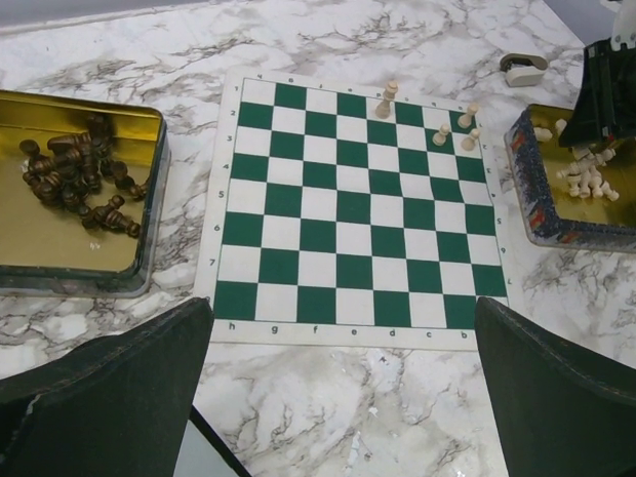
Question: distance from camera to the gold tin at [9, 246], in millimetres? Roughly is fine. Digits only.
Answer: 375

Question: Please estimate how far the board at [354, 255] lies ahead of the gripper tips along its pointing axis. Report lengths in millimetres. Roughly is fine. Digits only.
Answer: 207

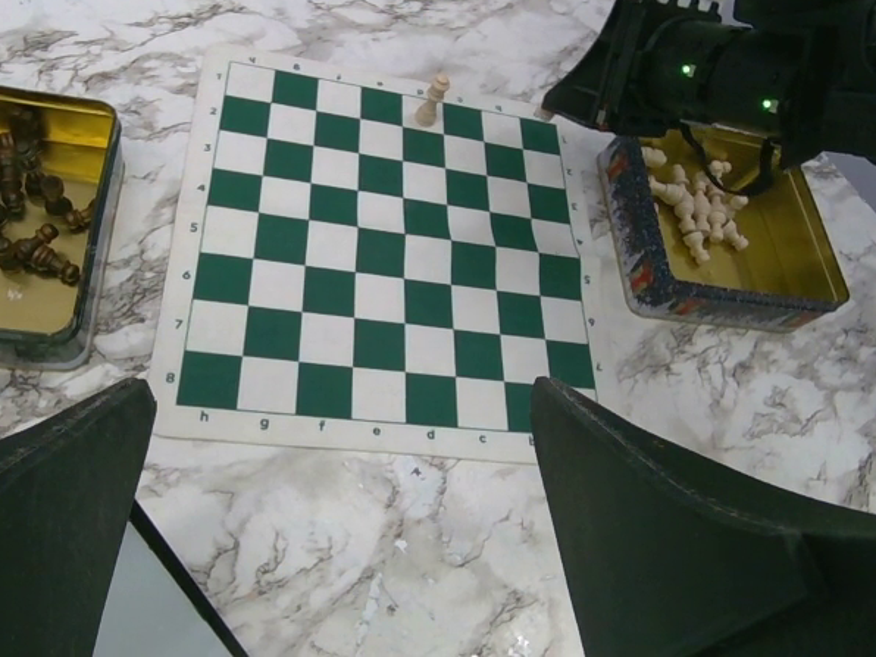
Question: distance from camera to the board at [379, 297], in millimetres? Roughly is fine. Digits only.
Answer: 462

